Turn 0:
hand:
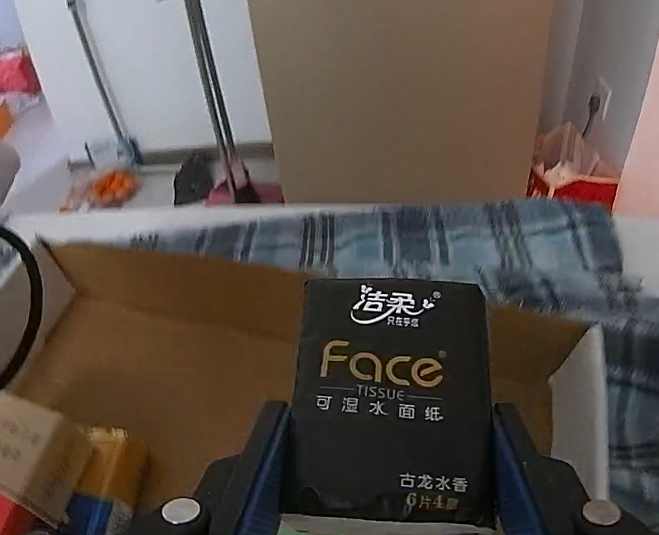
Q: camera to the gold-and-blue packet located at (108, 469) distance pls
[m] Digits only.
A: 0.160
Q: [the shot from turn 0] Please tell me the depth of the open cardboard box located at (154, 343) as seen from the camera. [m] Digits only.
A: 0.217
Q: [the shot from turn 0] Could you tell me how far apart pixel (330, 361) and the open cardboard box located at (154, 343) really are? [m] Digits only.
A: 0.126
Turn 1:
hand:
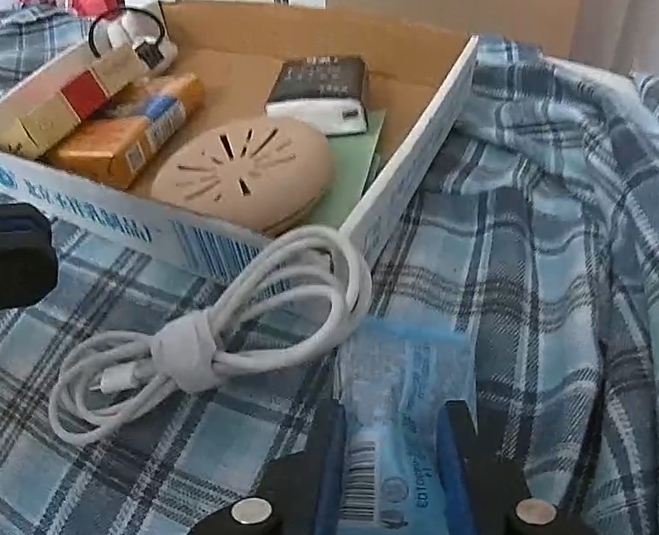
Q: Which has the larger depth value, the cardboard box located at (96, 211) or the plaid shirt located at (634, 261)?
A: cardboard box
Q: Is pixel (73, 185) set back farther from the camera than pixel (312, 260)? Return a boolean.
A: true
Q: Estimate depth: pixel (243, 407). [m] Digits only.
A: 0.163
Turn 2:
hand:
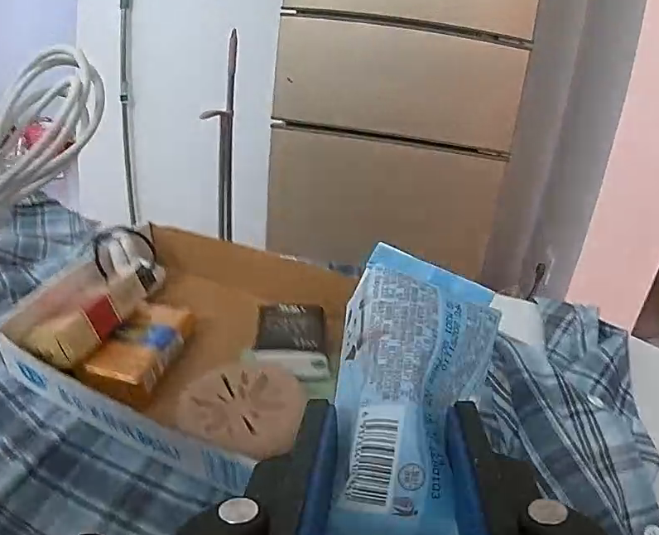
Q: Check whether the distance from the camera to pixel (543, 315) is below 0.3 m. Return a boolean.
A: false
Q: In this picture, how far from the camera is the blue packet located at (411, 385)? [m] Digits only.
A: 0.114
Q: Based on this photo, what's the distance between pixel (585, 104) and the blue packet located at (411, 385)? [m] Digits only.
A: 1.402
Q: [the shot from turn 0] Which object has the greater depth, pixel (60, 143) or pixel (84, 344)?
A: pixel (60, 143)
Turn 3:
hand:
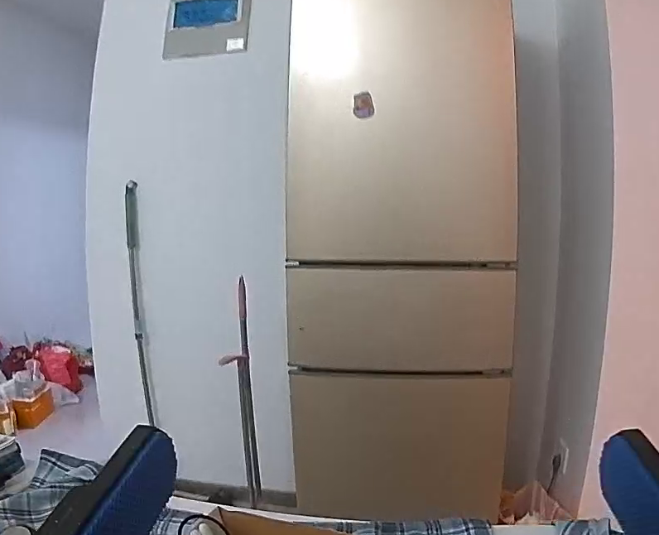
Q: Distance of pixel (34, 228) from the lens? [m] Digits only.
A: 3.056
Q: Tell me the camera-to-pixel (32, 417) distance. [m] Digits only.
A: 2.328
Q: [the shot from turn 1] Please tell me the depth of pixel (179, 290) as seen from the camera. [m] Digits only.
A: 0.200
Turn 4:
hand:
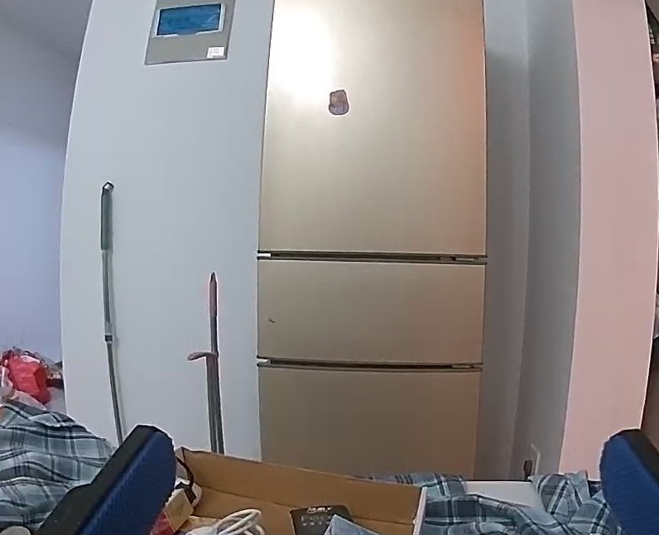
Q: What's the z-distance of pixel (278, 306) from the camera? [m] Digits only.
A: 1.177
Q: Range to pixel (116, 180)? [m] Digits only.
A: 1.755
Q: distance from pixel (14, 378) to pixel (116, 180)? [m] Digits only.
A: 1.762
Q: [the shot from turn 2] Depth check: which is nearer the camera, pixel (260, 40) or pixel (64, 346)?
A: pixel (64, 346)
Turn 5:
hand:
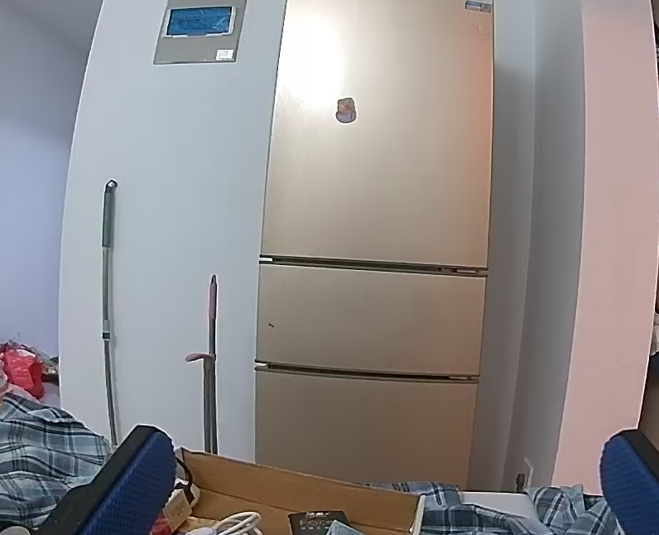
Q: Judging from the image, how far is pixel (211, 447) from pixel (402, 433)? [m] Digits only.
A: 0.581
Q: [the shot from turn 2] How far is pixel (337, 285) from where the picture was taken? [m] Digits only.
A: 0.388
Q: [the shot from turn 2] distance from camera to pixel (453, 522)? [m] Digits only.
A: 0.100
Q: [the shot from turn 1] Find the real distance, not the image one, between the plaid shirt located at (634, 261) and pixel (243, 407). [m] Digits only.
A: 0.155
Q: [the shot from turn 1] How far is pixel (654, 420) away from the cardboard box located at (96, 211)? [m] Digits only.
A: 0.225
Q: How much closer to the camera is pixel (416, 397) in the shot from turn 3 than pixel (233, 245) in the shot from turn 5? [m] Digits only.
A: 0.578
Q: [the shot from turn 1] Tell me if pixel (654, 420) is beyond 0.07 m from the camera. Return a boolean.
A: true
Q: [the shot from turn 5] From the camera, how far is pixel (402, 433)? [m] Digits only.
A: 1.143
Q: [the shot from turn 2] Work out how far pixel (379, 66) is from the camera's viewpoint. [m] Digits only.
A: 0.995
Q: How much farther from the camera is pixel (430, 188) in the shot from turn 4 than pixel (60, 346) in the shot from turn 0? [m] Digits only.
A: 0.913
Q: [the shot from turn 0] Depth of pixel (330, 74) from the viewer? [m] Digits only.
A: 0.876
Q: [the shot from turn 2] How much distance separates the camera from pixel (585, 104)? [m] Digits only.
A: 1.236
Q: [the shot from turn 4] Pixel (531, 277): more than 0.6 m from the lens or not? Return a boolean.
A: true
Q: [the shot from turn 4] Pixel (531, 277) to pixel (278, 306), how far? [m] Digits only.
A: 0.873
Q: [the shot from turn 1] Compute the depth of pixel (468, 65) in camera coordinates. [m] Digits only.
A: 0.242
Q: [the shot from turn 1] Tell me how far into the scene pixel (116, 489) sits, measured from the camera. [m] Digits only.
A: 0.144
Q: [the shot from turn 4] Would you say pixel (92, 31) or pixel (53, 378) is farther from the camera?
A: pixel (53, 378)
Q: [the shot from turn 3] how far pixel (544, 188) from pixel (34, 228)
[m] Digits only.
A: 3.111
